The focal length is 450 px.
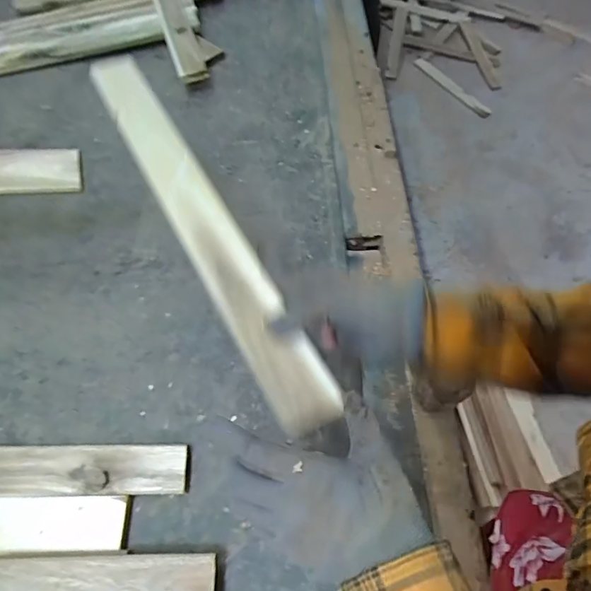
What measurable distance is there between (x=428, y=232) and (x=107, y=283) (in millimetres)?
1278

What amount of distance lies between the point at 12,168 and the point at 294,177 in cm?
37.5

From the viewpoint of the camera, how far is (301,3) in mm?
911

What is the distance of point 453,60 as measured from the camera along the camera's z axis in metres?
2.105

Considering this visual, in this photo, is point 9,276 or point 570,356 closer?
point 570,356

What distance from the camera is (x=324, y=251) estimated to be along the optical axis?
24.89 inches

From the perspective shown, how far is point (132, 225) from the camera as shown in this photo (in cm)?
64.7

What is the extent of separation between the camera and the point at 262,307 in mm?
362

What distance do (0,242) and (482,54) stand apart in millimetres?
2333

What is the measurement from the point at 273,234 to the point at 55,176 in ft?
0.909

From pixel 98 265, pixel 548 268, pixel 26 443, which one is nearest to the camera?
pixel 26 443

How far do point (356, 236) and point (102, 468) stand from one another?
1.442 feet

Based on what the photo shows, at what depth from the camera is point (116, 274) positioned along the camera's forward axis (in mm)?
610

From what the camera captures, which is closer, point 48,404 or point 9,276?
point 48,404

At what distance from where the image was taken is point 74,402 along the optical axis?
1.749 feet

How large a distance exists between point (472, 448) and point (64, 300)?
1.032 m

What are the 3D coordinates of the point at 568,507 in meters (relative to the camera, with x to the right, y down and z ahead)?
(0.216, 0.167, 0.357)

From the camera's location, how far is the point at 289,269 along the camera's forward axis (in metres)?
0.616

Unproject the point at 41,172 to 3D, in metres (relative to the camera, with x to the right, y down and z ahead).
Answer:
(-0.285, -0.138, 0.506)

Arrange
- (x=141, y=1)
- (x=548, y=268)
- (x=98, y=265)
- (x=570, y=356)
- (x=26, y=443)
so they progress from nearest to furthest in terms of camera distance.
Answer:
(x=570, y=356) < (x=26, y=443) < (x=98, y=265) < (x=141, y=1) < (x=548, y=268)

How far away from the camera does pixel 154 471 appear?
48.4 centimetres

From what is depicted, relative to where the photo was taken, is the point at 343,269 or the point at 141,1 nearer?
the point at 343,269

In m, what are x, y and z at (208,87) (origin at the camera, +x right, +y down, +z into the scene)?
(-0.155, -0.369, 0.799)
